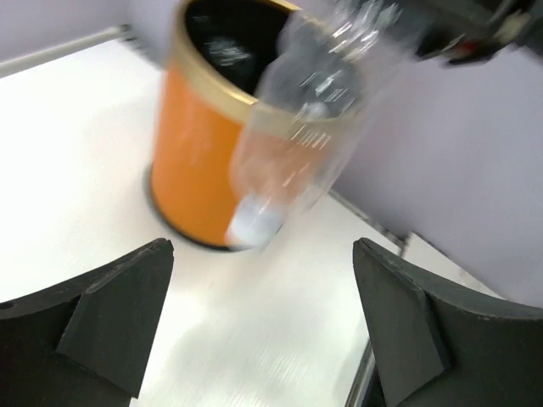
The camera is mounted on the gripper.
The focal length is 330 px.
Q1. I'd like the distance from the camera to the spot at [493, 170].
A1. approximately 51.1 cm

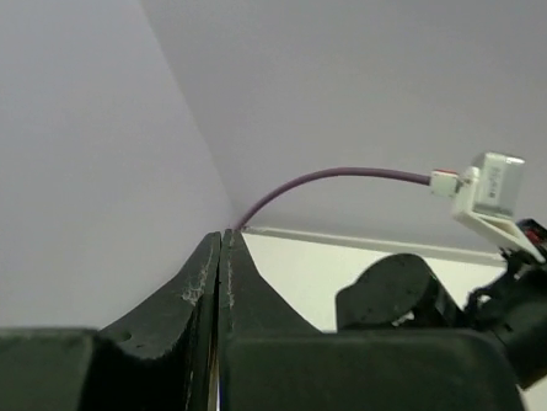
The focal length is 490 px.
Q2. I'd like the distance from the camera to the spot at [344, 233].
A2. approximately 106.1 cm

